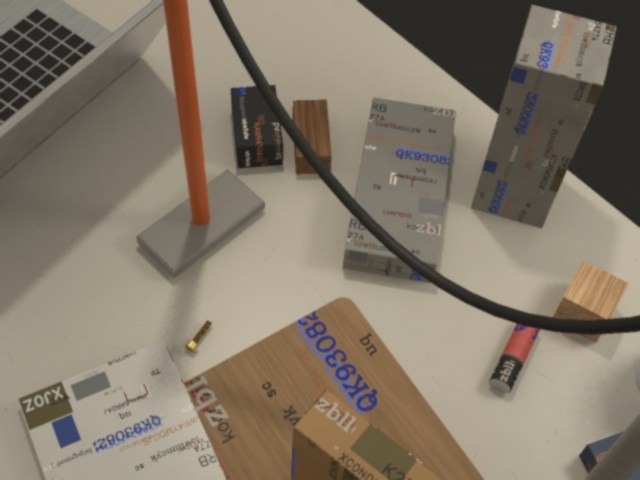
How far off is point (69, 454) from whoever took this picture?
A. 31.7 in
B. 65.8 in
A
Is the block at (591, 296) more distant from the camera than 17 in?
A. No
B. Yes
B
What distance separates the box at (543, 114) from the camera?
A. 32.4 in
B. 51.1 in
A
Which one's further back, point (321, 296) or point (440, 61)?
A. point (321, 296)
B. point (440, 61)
B
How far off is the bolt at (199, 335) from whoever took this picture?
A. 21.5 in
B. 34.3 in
B
